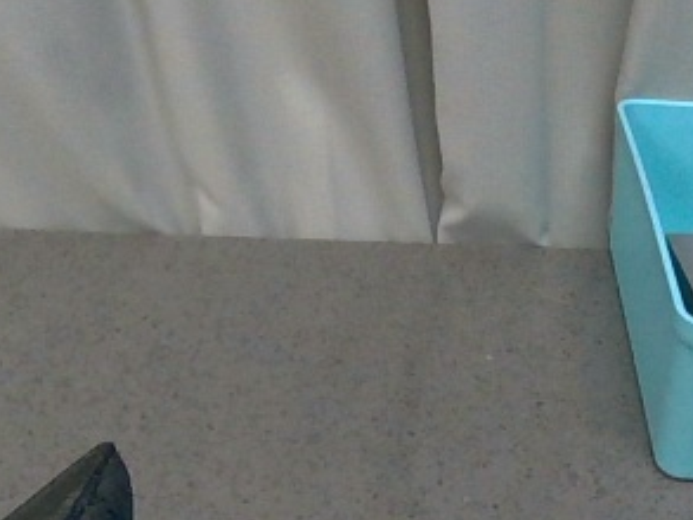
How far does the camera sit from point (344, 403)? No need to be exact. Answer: 51 cm
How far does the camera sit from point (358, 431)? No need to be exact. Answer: 49 cm
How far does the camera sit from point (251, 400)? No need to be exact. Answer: 52 cm
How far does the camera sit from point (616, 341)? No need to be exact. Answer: 55 cm
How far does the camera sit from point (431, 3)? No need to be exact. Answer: 55 cm
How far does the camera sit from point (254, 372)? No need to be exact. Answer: 54 cm
